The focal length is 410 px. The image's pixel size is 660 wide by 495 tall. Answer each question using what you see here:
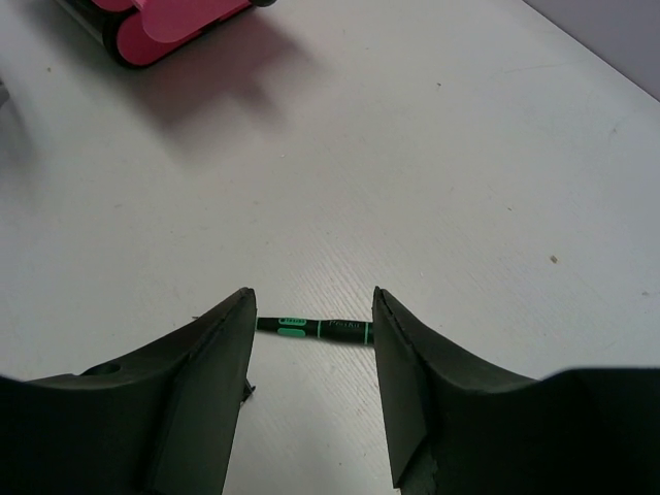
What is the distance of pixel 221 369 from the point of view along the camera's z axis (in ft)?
0.336

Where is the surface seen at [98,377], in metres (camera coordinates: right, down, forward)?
(-0.039, 0.021, 0.067)

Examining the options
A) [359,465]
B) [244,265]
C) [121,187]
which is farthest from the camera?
[121,187]

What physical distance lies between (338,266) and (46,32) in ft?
1.406

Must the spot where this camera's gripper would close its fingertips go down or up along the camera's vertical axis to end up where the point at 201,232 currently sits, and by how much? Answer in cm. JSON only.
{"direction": "up", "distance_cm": 3.5}

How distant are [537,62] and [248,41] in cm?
31.2

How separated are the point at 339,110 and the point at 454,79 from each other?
4.95 inches

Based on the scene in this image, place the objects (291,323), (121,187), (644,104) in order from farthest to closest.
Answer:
(644,104) > (121,187) > (291,323)

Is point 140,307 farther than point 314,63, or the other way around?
point 314,63

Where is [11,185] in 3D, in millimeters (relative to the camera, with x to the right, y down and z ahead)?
(-291, -63, 364)

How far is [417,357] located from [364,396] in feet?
0.726

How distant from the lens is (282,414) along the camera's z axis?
0.935 ft

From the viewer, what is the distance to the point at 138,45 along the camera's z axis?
39.0cm

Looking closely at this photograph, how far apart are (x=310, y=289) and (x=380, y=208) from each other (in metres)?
0.094

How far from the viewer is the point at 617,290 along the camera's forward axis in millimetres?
322

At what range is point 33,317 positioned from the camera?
12.36 inches

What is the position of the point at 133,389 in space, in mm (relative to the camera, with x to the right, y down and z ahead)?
(-29, 20, 58)

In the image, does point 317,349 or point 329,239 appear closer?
point 317,349

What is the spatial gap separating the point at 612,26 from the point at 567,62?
0.047m

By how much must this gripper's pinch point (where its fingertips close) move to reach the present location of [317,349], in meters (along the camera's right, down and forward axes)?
(-0.004, 0.055, 0.154)

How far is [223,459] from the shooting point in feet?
0.351

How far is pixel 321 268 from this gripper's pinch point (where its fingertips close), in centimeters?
18.1

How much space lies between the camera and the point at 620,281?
325mm

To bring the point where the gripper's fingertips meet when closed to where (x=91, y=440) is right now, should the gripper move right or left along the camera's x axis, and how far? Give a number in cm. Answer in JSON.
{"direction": "left", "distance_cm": 2.5}

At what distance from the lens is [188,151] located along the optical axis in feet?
1.242

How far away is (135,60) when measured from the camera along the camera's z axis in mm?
399

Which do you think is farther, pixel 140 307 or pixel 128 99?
pixel 128 99
